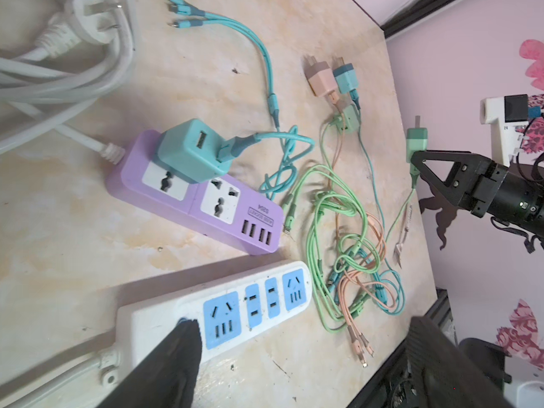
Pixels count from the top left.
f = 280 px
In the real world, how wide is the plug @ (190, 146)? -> 50 mm
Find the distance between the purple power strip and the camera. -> 207 mm
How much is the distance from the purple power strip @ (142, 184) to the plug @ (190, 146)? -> 51 mm
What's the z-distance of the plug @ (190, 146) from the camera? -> 191 mm
